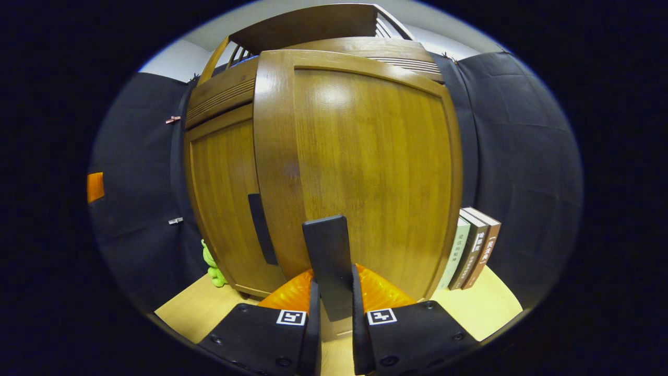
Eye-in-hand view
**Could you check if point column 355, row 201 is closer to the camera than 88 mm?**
no

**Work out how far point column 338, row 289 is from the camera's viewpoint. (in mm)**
About 122 mm from the camera.

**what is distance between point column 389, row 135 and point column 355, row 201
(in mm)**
I'd say 89 mm.

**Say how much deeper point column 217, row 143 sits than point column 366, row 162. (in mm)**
That's about 85 mm.

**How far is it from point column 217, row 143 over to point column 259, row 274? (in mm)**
335 mm

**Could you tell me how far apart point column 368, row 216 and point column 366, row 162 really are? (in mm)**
63 mm

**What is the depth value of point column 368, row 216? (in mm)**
172 mm or so.

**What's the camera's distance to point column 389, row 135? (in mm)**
Estimated at 166 mm.

